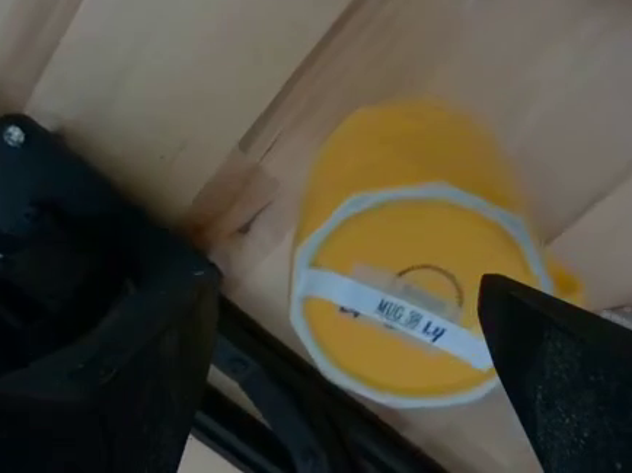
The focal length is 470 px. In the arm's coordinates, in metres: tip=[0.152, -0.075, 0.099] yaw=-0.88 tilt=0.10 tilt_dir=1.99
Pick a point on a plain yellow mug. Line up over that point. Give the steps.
Plain yellow mug: pixel (404, 291)
Spot straight below the gripper: (357, 263)
Gap right in the image ≈ 0.014 m
Gap up in the image ≈ -0.009 m
Image right, in the arm's axes = (cos(yaw), sin(yaw)) = (cos(-0.88), sin(-0.88)) = (0.637, -0.771)
Image up, in the arm's axes = (-sin(yaw), cos(yaw)) = (0.771, 0.637)
Move = gap right × image right + gap up × image up = 0.014 × (0.637, -0.771) + (-0.009) × (0.771, 0.637) = (0.002, -0.017) m
Goal = tip + move = (0.152, -0.075) + (0.002, -0.017) = (0.154, -0.092) m
Distance to move = √(0.002² + (-0.017)²) = 0.017 m
Lined up already (within 0.02 m)? 0.017 < 0.02, so yes
